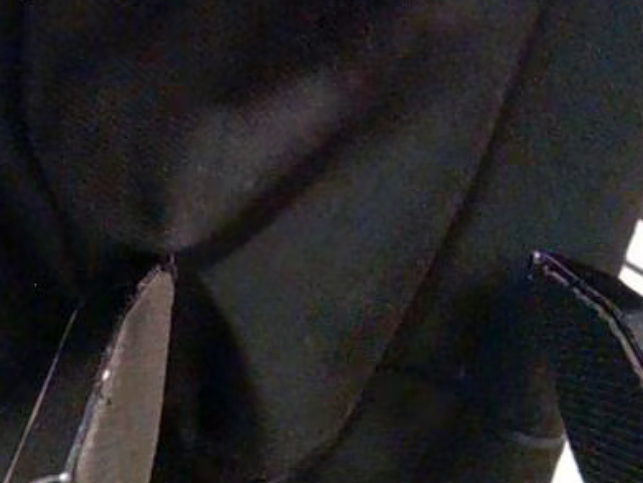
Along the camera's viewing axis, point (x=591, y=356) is 9.2cm out.
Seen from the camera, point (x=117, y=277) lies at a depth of 9.6cm.
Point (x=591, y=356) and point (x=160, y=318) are 6.0cm apart.
